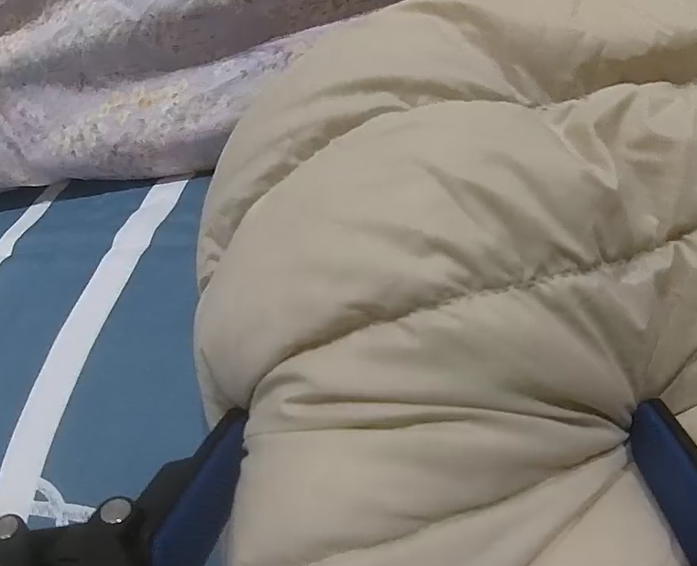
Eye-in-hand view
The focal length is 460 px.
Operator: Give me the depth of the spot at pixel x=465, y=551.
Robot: about 70 millimetres
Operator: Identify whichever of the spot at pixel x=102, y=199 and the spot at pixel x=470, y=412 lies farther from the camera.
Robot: the spot at pixel x=102, y=199
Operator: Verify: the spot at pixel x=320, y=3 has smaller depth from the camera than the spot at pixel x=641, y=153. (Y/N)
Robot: N
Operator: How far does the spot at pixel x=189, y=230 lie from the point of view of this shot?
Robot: about 247 millimetres
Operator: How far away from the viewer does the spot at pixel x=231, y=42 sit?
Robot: about 256 millimetres
